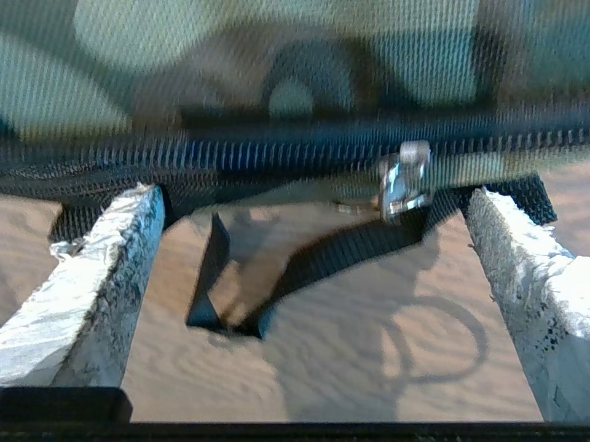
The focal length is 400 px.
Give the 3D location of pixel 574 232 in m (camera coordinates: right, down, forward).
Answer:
(0.167, 0.007, 0.241)

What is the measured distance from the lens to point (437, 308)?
0.27 meters

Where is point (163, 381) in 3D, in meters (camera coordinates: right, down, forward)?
(-0.114, 0.140, 0.340)

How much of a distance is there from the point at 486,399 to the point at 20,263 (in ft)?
1.25

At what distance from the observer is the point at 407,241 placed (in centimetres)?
25.3

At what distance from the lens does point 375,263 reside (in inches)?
10.59

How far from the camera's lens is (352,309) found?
284 mm

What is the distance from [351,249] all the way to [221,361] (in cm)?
14.9

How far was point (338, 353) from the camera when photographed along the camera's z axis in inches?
11.77

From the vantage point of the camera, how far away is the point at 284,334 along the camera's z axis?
0.30m

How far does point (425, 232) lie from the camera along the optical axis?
0.25 m

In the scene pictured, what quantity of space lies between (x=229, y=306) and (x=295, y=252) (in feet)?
0.23

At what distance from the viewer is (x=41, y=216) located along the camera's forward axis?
299mm

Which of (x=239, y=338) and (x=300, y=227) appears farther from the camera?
(x=239, y=338)

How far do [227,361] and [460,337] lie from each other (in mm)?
178

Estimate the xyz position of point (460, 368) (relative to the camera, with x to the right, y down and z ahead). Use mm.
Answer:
(119, 106, 287)

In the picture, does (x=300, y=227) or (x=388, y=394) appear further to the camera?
(x=388, y=394)

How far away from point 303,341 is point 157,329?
12.0 centimetres

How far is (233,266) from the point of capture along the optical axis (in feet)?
0.93

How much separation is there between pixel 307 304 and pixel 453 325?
101 mm
